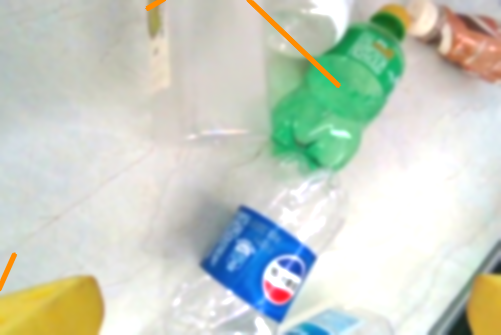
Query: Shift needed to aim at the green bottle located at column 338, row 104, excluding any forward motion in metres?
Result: Move 0.035m right and 0.001m up to align with the green bottle located at column 338, row 104.
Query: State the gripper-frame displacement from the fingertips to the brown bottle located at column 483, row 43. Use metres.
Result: 0.199m right, 0.015m up and 0.303m forward.
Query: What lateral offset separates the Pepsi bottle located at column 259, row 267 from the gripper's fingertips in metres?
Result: Roughly 0.012m left.
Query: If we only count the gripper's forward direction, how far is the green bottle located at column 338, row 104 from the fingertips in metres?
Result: Still 0.153m.
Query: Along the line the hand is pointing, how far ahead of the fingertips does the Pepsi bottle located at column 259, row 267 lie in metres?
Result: Looks like 0.076m.
